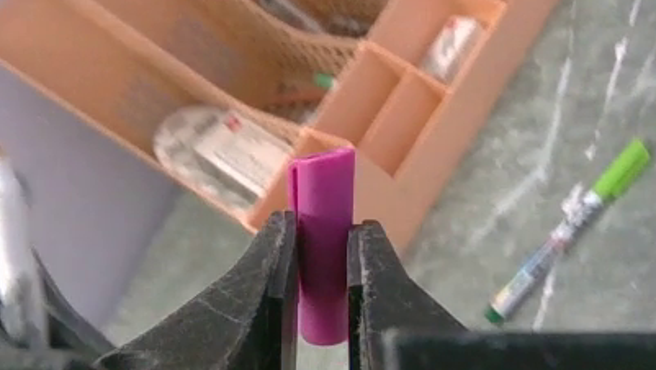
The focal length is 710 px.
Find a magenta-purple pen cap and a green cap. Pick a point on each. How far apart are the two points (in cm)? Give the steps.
Magenta-purple pen cap: pixel (321, 190), depth ≈ 14.4 cm
Green cap: pixel (622, 169), depth ≈ 42.3 cm
Offset in the image plane ≈ 16.5 cm
Depth offset = 42.3 - 14.4 = 27.9 cm
Distance = sqrt(offset in the image plane^2 + depth offset^2) = sqrt(16.5^2 + 27.9^2) = 32.4 cm
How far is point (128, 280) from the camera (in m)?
0.783
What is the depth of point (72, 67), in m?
0.662
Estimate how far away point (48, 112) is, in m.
0.740
